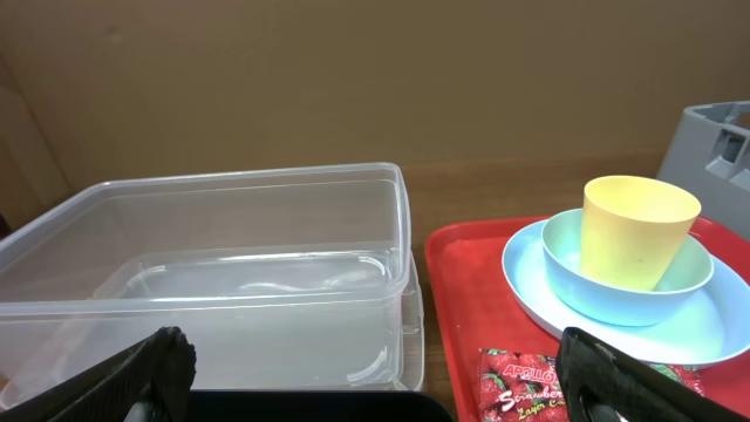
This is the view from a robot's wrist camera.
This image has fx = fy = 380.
Prompt: L/R offset to the cup from the tips?
[a] left: 0.20m
[b] right: 0.20m
Response: b

Prompt: The cup: still ahead of the fingertips after they advance 0.32m in the direction they face?
[a] Yes
[b] No
Response: b

